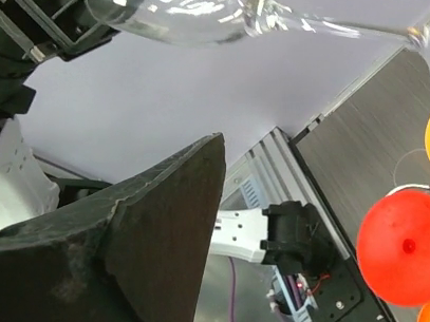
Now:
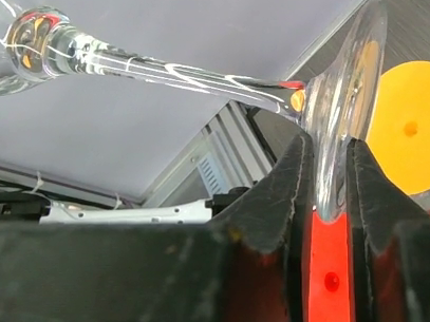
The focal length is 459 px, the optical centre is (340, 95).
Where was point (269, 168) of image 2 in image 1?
[310, 191]
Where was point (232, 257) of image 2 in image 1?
on the gripper
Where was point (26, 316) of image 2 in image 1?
on the gripper
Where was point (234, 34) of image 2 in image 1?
[285, 68]
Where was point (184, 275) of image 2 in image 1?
on the gripper
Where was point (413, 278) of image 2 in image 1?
on the gripper
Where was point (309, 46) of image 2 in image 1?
[349, 84]
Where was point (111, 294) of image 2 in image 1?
on the gripper
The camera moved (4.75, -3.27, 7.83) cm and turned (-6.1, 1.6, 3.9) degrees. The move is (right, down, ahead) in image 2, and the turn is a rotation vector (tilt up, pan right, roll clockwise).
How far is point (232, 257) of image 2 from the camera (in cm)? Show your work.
Same point in image 1: it moves with the camera, so can't triangulate
Depth ~ 4.2 cm
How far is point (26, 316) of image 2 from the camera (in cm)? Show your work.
Same point in image 1: it moves with the camera, so can't triangulate
Depth ~ 3.0 cm
